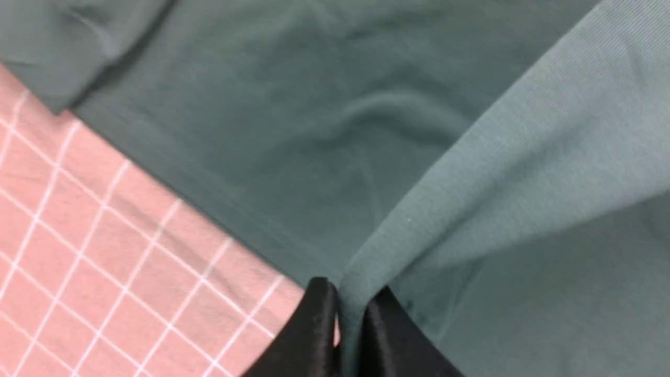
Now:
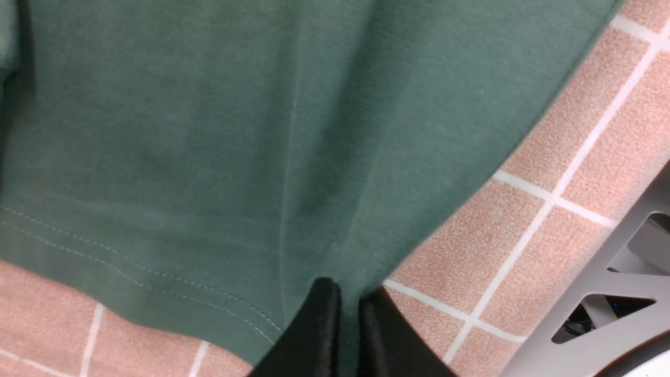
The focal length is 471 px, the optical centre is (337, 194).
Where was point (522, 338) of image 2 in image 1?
out of view
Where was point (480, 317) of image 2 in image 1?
out of view
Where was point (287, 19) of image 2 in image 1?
out of view
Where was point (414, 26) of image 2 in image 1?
out of view
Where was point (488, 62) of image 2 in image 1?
out of view
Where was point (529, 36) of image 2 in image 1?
out of view
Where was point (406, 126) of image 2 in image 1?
out of view
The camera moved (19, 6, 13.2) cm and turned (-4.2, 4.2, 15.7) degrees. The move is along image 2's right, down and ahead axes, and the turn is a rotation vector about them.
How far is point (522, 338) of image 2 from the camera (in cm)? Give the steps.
Match in image 1: out of view, so can't triangulate
Estimated depth: about 15.4 cm
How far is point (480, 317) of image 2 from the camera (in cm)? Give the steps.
Match in image 1: out of view, so can't triangulate
Estimated depth: about 15.2 cm
